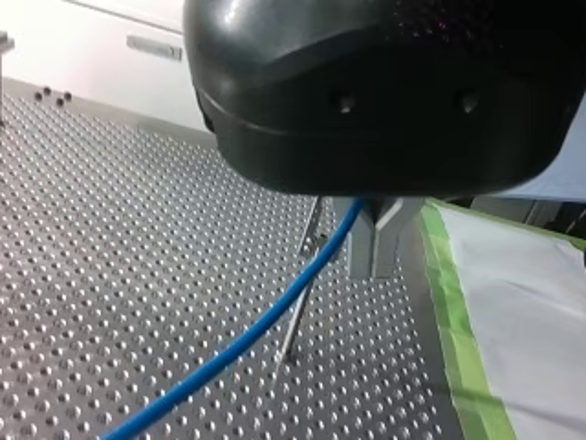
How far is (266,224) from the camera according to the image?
0.67m

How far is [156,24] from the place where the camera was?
4.035 feet

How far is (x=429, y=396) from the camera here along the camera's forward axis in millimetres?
475

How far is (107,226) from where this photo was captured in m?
0.58

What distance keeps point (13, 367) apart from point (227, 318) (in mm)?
170

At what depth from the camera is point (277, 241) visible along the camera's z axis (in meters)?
0.64

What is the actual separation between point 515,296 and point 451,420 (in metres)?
0.28

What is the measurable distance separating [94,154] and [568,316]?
2.041 feet

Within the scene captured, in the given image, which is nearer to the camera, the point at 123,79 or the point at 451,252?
the point at 451,252

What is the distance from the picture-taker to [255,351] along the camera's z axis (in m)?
0.47

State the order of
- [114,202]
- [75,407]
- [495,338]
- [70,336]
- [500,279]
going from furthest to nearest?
[500,279] → [114,202] → [495,338] → [70,336] → [75,407]

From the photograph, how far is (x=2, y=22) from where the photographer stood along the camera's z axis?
1228mm

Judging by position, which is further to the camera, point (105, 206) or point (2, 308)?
point (105, 206)

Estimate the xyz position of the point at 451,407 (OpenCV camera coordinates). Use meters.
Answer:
(0.137, 0.162, 0.470)

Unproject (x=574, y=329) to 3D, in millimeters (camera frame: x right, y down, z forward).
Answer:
(338, 131, 647)

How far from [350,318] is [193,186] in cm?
27.9

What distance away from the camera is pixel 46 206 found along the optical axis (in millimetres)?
586

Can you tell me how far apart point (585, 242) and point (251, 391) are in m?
0.72

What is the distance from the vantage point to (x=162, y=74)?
1.28 meters

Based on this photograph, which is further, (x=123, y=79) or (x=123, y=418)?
(x=123, y=79)

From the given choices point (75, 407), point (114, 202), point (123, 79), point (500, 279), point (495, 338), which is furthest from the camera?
point (123, 79)

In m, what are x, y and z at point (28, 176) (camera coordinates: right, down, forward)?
(-0.284, -0.046, 0.624)

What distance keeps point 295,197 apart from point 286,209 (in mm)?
46
